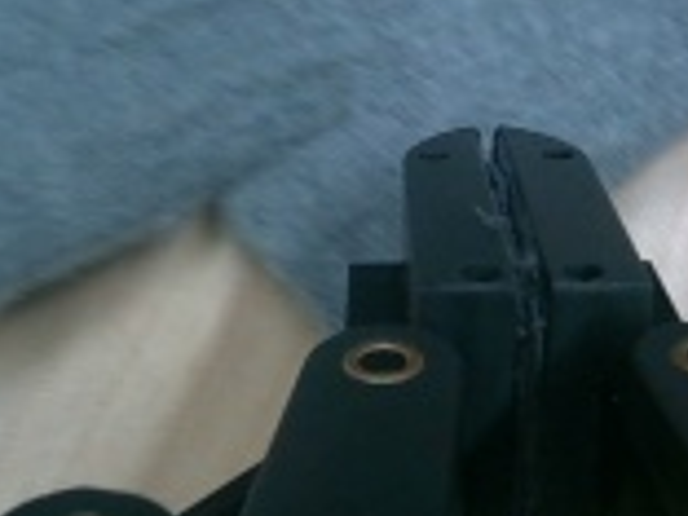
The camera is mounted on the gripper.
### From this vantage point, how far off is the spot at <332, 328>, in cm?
It's 11.3cm away.

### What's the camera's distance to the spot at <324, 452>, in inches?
About 2.6in from the camera.

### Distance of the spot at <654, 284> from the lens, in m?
Somewhere near 0.083m.

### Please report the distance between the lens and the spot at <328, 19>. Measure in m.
The camera is 0.118m from the spot at <328, 19>.

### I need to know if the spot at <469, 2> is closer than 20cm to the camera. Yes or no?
Yes.

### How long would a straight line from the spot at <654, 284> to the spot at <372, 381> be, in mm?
Straight line: 28mm.

